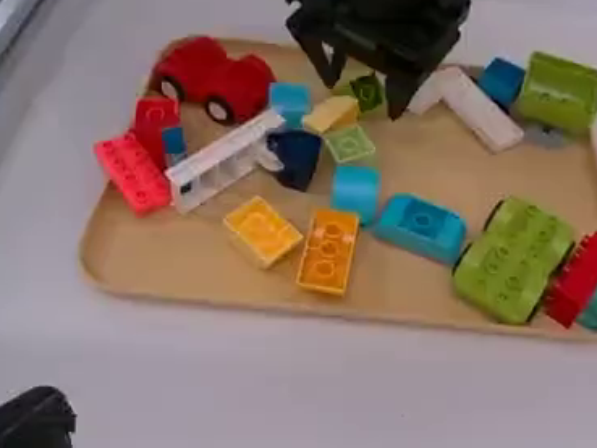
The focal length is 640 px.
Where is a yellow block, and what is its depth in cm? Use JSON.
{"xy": [259, 228], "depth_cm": 43.2}
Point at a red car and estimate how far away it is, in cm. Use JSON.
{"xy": [198, 73], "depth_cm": 51.5}
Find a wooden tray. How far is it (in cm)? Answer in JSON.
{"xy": [172, 256], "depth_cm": 43.6}
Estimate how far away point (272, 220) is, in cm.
43.7
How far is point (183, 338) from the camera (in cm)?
40.2
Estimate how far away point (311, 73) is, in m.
0.57
